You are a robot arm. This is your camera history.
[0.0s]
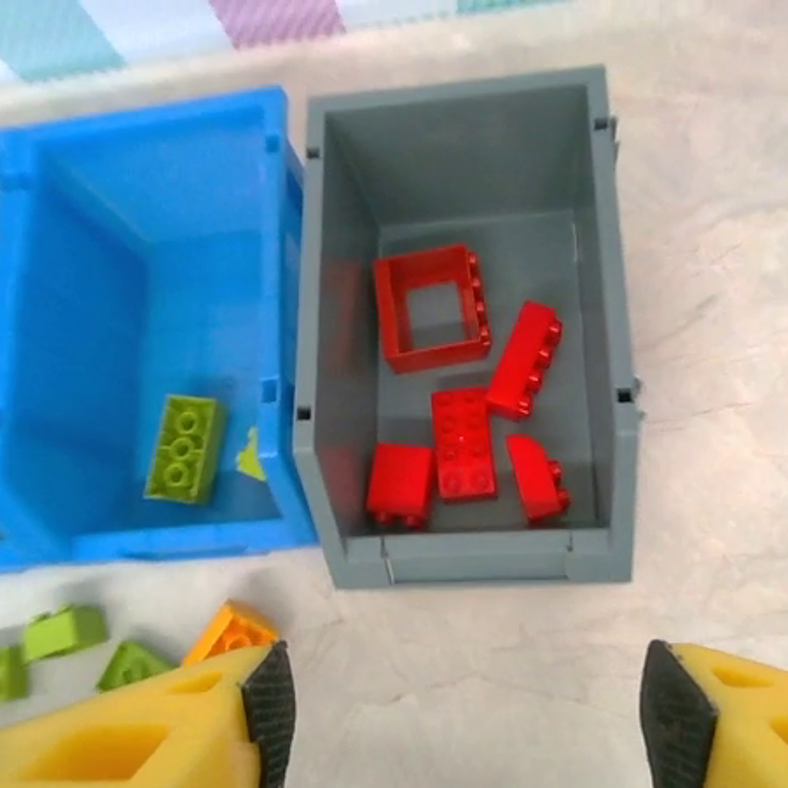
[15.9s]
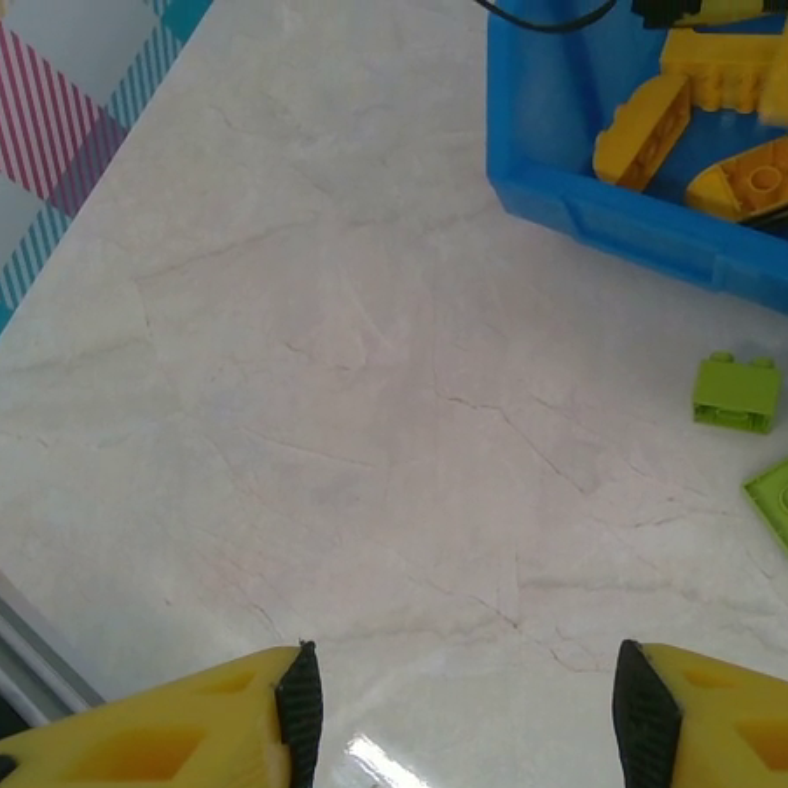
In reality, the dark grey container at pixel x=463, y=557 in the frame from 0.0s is six inches wide.
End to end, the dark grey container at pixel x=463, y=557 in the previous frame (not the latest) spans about ten inches.
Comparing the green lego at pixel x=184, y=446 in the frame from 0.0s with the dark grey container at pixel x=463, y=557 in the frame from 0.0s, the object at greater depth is the green lego.
